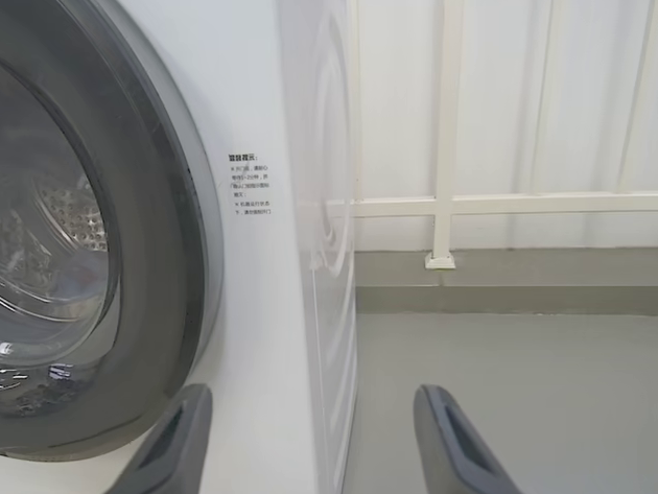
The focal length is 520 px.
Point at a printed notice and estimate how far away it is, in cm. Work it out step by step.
Location: (252, 204)
Endpoints: (248, 152), (252, 216)
Apparent size = sqrt((252 - 248)**2 + (216 - 152)**2) = 64 px
Real size ~ 4.7 cm
Distance = focal length * real size / apparent size = 520 * 4.7 / 64 = 38.2 cm
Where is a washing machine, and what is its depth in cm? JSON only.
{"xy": [20, 127], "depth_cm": 43.5}
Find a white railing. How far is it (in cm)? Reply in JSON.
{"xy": [438, 206], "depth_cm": 113.2}
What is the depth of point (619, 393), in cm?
87.4
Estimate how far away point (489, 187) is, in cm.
115.5
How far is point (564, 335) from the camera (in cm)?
106.0
